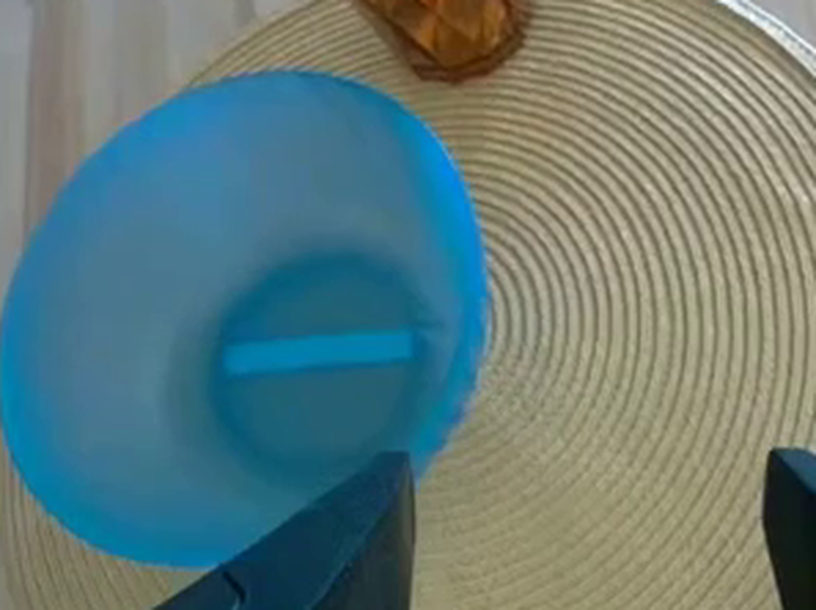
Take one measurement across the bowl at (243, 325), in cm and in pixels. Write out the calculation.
True size ≈ 16.9 cm
Edge pixels: (0, 420), (470, 206)
Apparent size = √((470 - 0)² + (420 - 206)²) = 516 px
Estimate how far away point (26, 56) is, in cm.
44.6
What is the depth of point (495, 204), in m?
0.352
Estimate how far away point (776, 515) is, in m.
0.104
